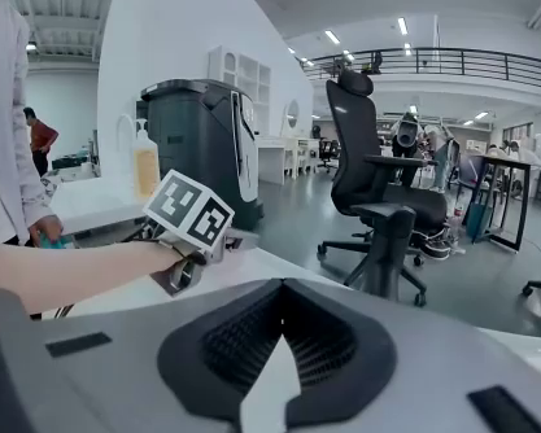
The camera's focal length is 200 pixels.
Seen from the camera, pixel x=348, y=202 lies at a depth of 916 mm.
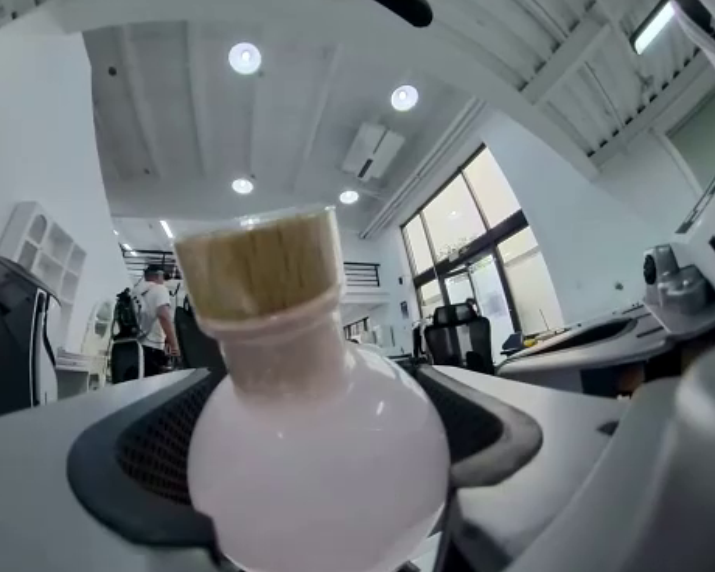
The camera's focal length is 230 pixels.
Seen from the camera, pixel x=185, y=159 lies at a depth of 4653 mm.
